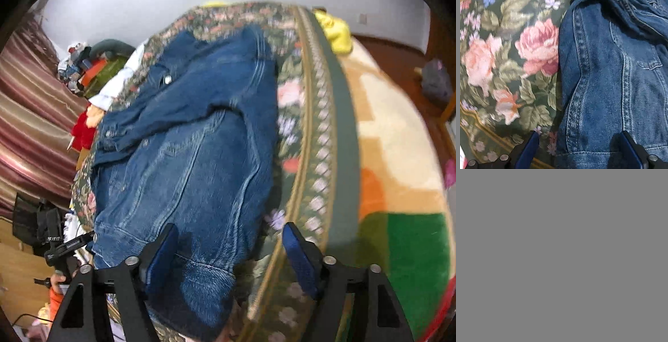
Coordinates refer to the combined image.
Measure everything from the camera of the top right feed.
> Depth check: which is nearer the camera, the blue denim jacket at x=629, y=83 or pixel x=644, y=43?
blue denim jacket at x=629, y=83
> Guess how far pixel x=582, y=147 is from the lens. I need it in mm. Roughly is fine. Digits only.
91
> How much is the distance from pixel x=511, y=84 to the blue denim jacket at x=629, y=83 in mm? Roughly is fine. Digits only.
121
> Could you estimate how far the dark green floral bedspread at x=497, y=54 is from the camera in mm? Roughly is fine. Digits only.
102
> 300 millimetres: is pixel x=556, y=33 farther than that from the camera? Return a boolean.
False
